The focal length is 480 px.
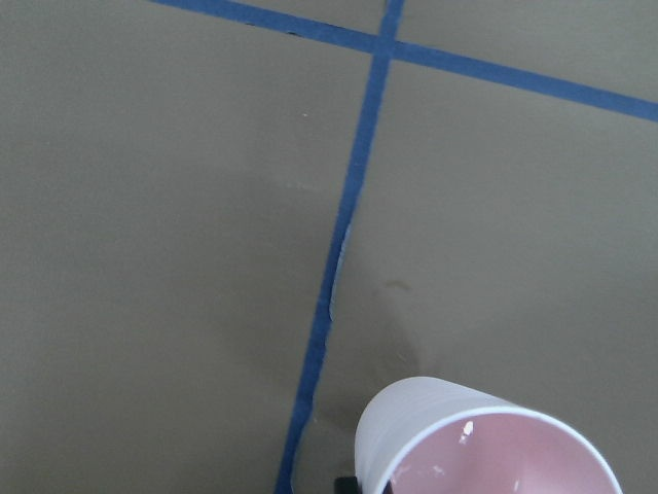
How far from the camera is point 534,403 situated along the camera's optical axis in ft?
0.849

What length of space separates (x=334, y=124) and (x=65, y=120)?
5.58 inches

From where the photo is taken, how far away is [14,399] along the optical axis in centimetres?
24.6

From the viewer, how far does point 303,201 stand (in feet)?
0.838

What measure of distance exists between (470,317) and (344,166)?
4.17 inches

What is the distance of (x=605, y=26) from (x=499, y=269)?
14.9cm

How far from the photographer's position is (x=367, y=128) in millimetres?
257

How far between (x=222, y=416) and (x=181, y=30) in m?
0.205

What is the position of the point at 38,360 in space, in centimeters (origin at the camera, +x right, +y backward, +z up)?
(-15.1, -24.7, -5.7)

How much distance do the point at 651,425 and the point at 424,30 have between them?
25.0cm

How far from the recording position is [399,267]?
257 mm

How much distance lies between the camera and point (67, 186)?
0.250 metres

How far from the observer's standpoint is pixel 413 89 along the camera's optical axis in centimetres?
25.9

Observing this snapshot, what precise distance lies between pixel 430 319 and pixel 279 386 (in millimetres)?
88

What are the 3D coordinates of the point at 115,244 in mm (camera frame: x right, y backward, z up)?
(-112, -250, 3)

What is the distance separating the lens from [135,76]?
25.3 centimetres

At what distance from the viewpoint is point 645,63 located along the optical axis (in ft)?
0.874

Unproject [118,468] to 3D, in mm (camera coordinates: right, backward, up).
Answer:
(-109, -247, -113)
